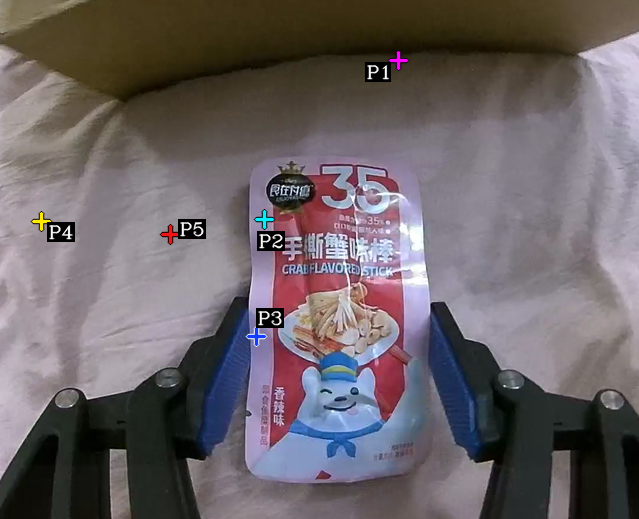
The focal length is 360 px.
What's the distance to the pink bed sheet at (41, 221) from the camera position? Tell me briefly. About 129 millimeters.
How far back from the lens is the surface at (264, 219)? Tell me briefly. The camera is 118 millimeters from the surface at (264, 219).
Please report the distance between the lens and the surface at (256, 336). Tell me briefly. 112 millimeters, roughly.
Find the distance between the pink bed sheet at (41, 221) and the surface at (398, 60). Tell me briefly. That's roughly 180 millimeters.
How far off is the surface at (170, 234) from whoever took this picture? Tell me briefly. 133 millimeters from the camera.
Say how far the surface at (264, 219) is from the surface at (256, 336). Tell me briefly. About 38 millimeters apart.
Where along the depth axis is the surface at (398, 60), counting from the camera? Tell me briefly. That's 145 millimeters.
